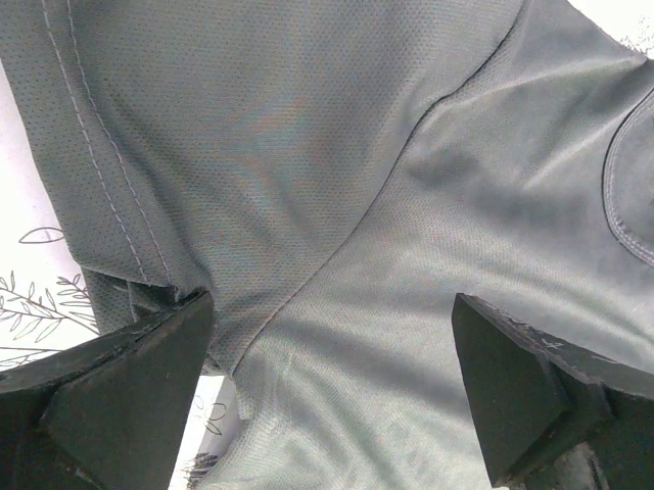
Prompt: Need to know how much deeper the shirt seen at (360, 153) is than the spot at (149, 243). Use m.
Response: 0.022 m

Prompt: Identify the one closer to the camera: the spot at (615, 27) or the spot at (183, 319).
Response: the spot at (183, 319)

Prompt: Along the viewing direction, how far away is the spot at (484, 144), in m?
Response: 0.182 m

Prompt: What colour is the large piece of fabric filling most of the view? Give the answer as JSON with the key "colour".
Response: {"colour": "grey"}

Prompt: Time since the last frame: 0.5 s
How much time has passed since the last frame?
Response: 0.5 s have passed since the last frame.

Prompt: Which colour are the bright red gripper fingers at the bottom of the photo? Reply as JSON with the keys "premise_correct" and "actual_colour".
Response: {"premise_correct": false, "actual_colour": "black"}

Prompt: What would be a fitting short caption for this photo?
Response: Gripper over a garment

